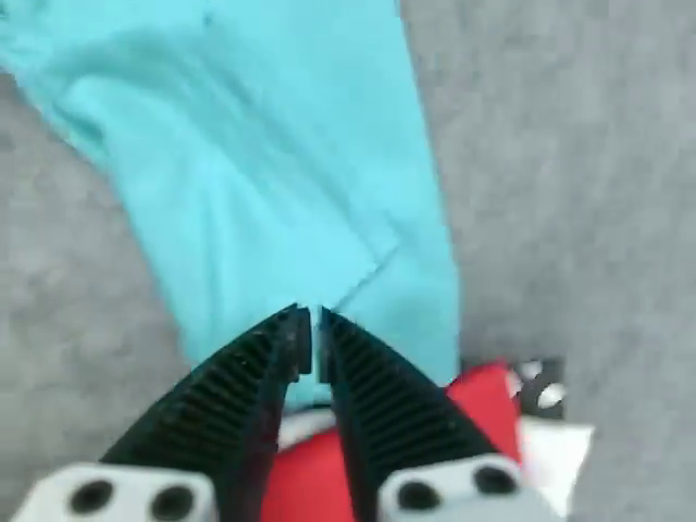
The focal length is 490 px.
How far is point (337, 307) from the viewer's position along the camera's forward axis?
8.36 inches

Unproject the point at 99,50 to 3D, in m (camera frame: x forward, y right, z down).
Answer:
(0.166, -0.081, -0.068)

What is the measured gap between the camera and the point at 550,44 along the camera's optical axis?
17.8 centimetres

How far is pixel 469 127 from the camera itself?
0.616 ft

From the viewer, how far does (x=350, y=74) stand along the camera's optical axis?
176 millimetres

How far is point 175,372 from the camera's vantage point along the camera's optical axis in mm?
223

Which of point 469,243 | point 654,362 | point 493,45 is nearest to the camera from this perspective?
point 493,45

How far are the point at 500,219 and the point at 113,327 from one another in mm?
169

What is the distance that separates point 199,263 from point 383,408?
0.125m

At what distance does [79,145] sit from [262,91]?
0.068 m

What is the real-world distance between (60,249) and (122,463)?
0.141m

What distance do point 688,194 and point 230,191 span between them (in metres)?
0.190

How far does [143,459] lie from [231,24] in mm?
140

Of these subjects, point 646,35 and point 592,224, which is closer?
point 646,35

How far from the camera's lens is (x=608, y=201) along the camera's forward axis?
207 mm

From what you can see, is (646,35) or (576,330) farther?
(576,330)

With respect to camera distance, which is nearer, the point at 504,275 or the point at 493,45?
the point at 493,45

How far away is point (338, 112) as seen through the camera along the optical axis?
18.1cm

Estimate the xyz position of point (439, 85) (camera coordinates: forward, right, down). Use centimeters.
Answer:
(18.0, 3.6, -6.2)

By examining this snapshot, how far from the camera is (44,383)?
0.219 m

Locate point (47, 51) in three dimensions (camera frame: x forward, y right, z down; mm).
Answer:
(164, -98, -67)

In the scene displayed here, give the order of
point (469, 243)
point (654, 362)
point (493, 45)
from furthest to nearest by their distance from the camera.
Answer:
1. point (654, 362)
2. point (469, 243)
3. point (493, 45)

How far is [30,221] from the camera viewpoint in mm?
188
